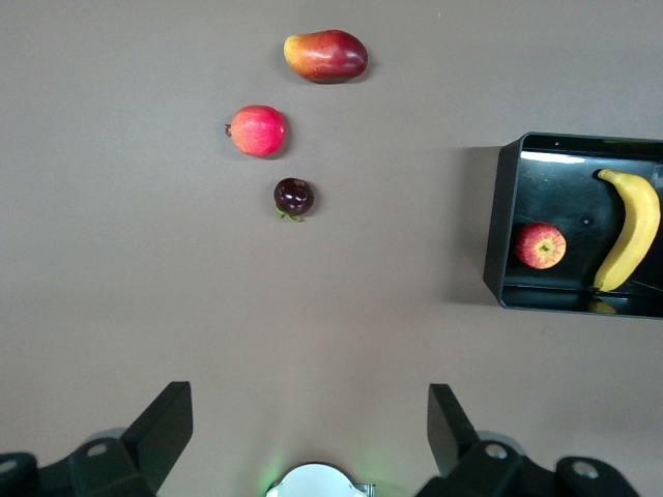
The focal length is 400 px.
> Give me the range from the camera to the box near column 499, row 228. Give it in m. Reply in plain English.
In this image, the depth of the box near column 499, row 228 is roughly 0.588 metres.
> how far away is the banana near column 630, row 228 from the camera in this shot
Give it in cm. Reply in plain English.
The banana near column 630, row 228 lies at roughly 60.5 centimetres from the camera.
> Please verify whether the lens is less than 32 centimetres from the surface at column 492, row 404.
No.
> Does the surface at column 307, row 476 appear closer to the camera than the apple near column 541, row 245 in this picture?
No.
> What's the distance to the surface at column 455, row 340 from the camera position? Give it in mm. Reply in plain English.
The distance between the lens and the surface at column 455, row 340 is 681 millimetres.
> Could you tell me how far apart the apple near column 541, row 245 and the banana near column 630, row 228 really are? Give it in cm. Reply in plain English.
The vector from the apple near column 541, row 245 to the banana near column 630, row 228 has a length of 15.4 centimetres.
